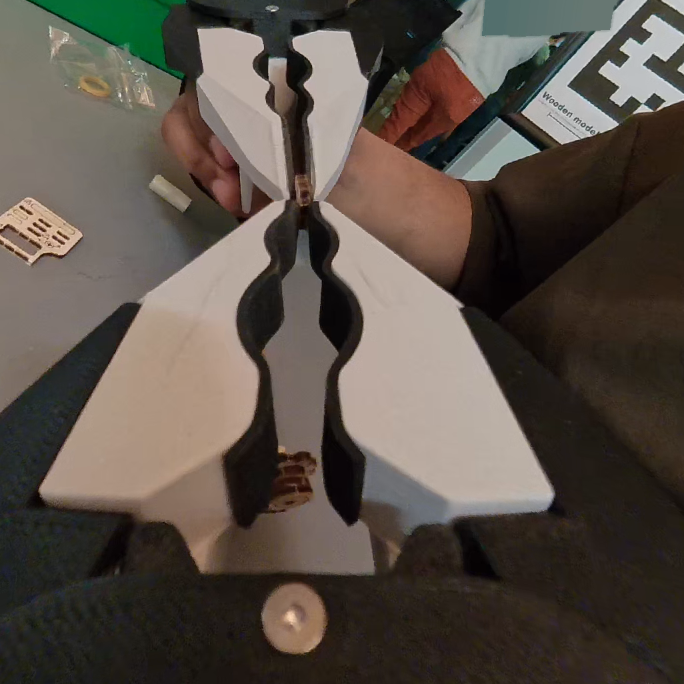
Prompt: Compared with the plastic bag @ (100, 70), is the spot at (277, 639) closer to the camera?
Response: yes

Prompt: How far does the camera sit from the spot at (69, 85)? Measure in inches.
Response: Approximately 11.8 in.

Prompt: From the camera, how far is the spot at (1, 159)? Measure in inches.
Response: Close to 8.8 in.

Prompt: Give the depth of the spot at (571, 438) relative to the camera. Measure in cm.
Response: The spot at (571, 438) sits about 7.7 cm away.

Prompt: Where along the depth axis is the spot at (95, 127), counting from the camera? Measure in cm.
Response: The depth is 29.4 cm.

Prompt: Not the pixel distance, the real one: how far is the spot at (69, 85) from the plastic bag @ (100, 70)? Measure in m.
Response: Estimated: 0.035 m.

